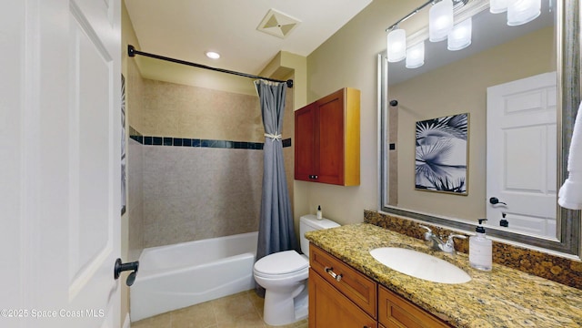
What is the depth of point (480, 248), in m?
0.871
